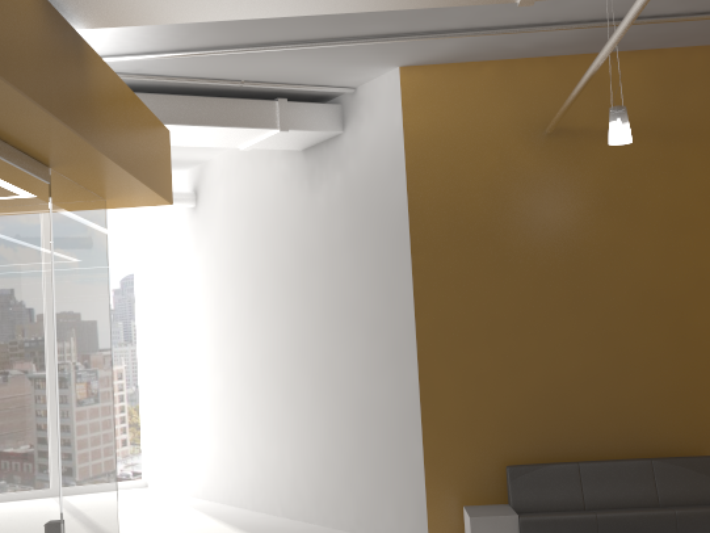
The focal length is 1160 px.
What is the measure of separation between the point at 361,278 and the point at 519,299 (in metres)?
1.71

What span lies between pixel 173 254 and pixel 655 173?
25.6 ft

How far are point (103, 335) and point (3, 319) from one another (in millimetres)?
2560

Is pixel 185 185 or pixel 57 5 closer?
pixel 57 5

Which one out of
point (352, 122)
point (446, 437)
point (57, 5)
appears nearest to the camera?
point (57, 5)

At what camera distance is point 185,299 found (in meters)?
16.1

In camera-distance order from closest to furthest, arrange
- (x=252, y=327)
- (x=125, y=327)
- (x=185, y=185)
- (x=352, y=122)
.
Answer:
(x=352, y=122) → (x=252, y=327) → (x=185, y=185) → (x=125, y=327)

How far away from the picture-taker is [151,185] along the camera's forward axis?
971cm

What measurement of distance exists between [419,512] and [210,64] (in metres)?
4.54

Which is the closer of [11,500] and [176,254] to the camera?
[11,500]

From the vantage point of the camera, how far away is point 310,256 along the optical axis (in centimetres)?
1272

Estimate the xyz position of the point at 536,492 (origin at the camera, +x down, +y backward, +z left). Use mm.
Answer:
(1976, -10240, -1576)

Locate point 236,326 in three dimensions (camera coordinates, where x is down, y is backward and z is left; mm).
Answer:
(749, -14546, 1484)

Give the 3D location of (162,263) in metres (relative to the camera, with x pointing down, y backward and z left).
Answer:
(-0.05, -16.98, 2.84)

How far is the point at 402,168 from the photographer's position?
11.0m

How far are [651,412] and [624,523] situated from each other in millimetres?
1464

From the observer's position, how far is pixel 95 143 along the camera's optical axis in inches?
306

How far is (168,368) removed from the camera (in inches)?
661

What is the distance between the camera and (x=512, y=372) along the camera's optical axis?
10.8 m

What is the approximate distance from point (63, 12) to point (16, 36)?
1.19m

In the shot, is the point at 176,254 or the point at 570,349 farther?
the point at 176,254

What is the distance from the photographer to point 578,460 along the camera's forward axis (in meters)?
10.7

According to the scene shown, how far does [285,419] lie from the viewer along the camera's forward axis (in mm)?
13330
